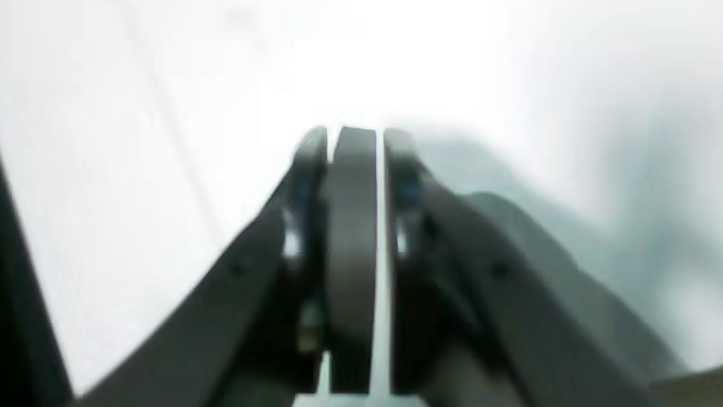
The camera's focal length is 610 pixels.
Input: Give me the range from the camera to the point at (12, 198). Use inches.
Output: 7.9 in
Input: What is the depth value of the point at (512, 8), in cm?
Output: 13.5 cm
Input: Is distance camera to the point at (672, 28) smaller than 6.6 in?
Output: Yep
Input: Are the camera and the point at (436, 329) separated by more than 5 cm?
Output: Yep
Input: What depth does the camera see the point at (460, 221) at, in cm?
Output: 9.3 cm
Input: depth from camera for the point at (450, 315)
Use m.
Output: 0.084 m
